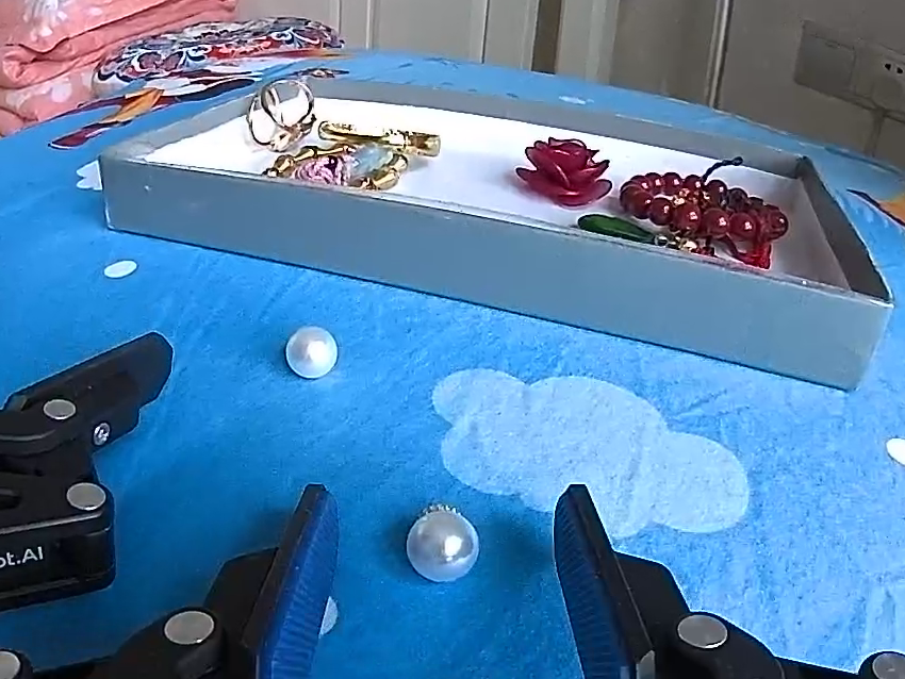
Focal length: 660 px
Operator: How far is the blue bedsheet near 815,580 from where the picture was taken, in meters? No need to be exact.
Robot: 0.12 meters
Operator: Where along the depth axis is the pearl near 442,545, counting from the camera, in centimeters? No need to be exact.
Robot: 12 centimeters
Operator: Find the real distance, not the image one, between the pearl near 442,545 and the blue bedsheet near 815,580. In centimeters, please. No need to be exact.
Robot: 8 centimeters
